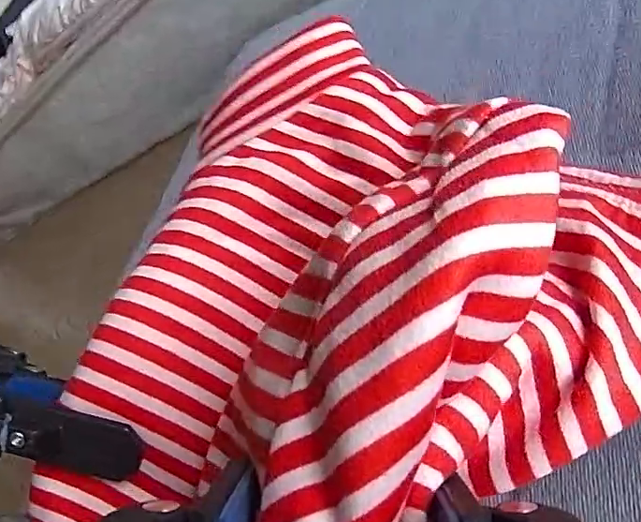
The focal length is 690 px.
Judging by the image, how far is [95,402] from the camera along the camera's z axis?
0.666 ft

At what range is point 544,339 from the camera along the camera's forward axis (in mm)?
132

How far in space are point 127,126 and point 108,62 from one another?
0.134 m

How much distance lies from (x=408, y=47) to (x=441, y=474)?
28.2 cm

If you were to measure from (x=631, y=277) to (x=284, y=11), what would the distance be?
1.970ft

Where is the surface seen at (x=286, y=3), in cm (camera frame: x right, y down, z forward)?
(-3.4, -25.7, 66.4)

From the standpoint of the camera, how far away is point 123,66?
0.818 m

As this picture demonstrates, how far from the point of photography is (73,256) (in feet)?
3.317

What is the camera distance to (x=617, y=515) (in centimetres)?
15.8

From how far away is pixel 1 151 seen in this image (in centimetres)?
111.6

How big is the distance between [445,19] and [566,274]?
24.3 centimetres

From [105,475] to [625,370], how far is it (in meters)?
0.143

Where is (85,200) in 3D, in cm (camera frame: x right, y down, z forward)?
(-38.5, -10.4, 110.2)

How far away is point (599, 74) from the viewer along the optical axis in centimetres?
24.6

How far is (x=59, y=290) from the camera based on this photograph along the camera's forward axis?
977 millimetres

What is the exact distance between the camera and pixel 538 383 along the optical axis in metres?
0.133

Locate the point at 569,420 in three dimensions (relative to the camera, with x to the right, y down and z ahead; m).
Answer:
(0.052, 0.033, 0.136)

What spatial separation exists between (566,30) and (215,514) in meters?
0.251
